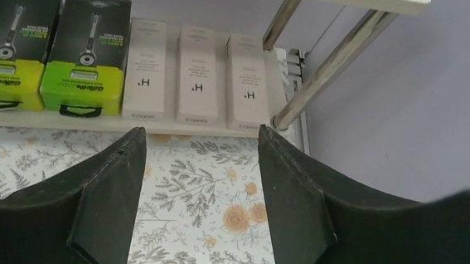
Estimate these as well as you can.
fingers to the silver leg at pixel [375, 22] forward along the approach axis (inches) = 7.0
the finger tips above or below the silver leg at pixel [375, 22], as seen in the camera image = below
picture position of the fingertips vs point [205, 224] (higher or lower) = higher
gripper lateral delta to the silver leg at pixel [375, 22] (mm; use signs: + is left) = -168
